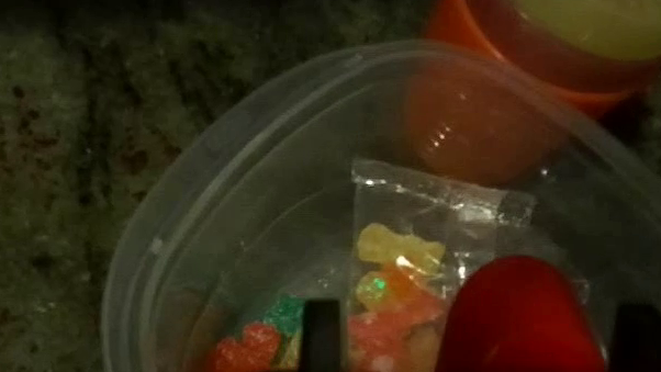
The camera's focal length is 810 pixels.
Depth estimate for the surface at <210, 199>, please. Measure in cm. About 20.1 cm from the camera.
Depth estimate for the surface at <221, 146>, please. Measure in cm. About 21.1 cm from the camera.
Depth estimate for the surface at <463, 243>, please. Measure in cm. About 26.8 cm from the camera.
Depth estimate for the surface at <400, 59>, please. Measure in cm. About 23.4 cm from the camera.
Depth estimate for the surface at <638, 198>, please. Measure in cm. About 24.4 cm from the camera.
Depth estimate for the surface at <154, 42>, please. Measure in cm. About 31.6 cm from the camera.
